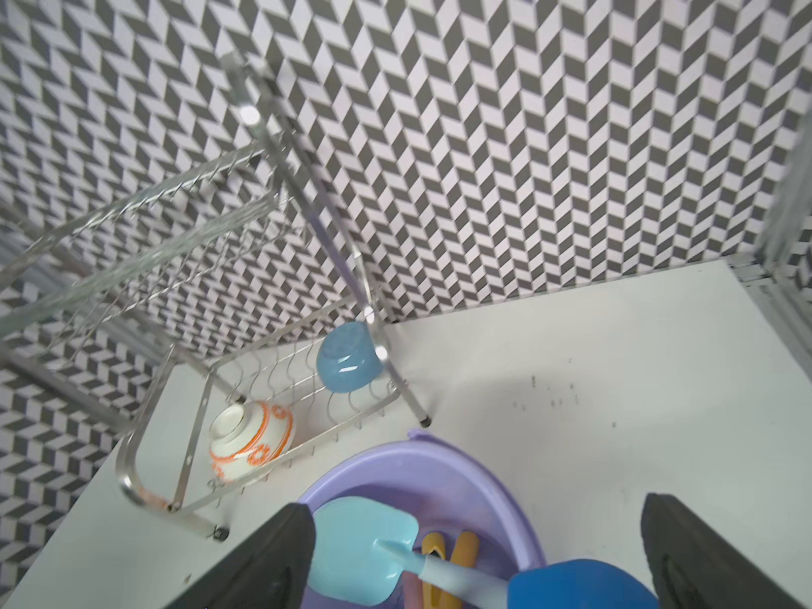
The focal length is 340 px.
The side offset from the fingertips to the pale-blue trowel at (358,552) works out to 8.5 centimeters to the left.
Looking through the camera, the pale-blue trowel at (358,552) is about 28.5 centimeters away.
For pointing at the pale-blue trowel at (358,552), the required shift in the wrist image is down.
